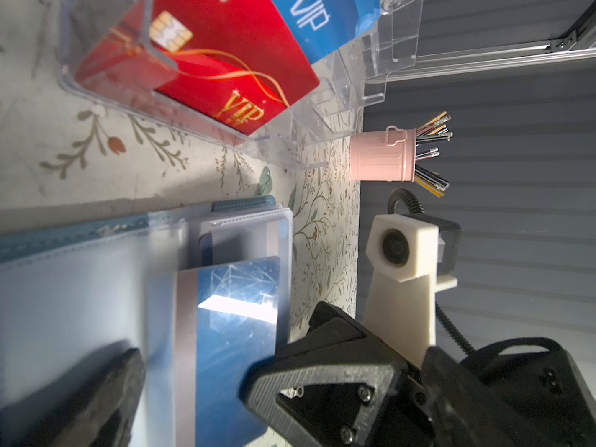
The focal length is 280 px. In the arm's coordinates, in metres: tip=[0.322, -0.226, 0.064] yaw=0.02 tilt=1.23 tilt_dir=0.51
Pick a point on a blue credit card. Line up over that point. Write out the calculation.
Blue credit card: pixel (235, 343)
Going straight down, the gripper lands at: (194, 346)
Gap right in the picture ~ 0.019 m
Gap up in the picture ~ -0.006 m
Picture right, in the arm's axes = (cos(yaw), sin(yaw)) = (cos(0.02), sin(0.02)) = (1.000, 0.020)
Picture up, in the arm's axes = (-sin(yaw), cos(yaw)) = (-0.020, 1.000)
Move = gap right * picture right + gap up * picture up = 0.019 * (1.000, 0.020) + (-0.006) * (-0.020, 1.000) = (0.019, -0.006) m
New position = tip + move = (0.322, -0.226) + (0.019, -0.006) = (0.341, -0.232) m
Length of the move = sqrt(0.019**2 + (-0.006)**2) = 0.01992 m
Lined up already (within 0.02 m)? 0.01992 < 0.02, so yes
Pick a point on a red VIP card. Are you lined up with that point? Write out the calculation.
Red VIP card: pixel (227, 37)
Going straight down, the gripper lands at: (194, 346)
Gap right in the picture ~ -0.011 m (measured in the arm's xy plane; from this camera angle, the point appears right of the landing spot)
Gap up in the picture ~ 0.098 m
Picture right, in the arm's axes = (cos(yaw), sin(yaw)) = (cos(0.02), sin(0.02)) = (1.000, 0.020)
Picture up, in the arm's axes = (-sin(yaw), cos(yaw)) = (-0.020, 1.000)
Move = gap right * picture right + gap up * picture up = -0.011 * (1.000, 0.020) + 0.098 * (-0.020, 1.000) = (-0.013, 0.098) m
New position = tip + move = (0.322, -0.226) + (-0.013, 0.098) = (0.309, -0.128) m
Length of the move = sqrt((-0.013)**2 + 0.098**2) = 0.099 m
Lined up (within 0.02 m)? 0.099 >= 0.02, so no
